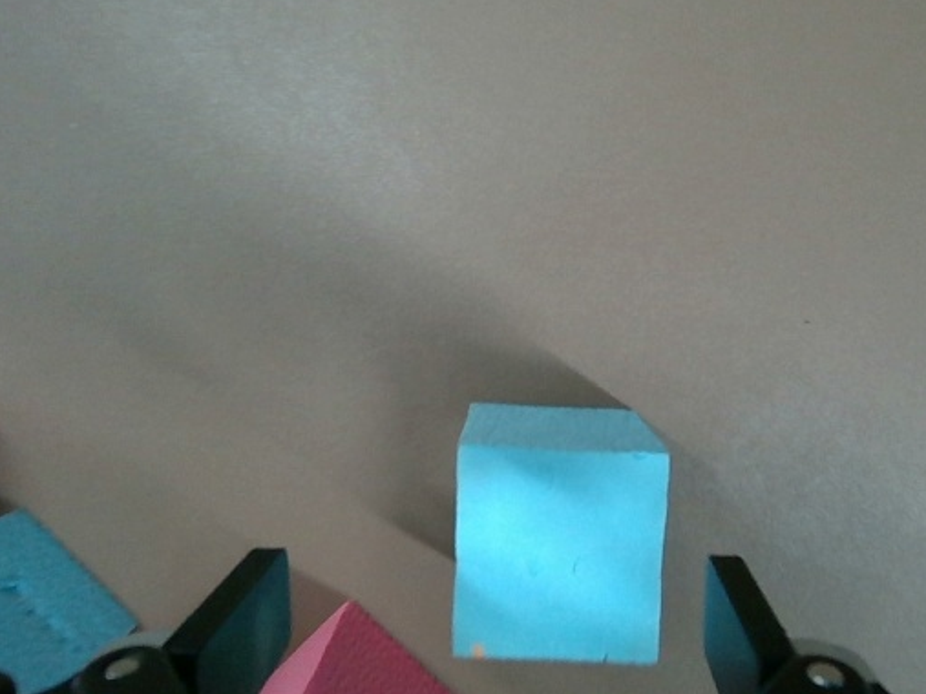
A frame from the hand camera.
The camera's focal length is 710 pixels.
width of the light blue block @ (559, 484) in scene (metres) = 0.057
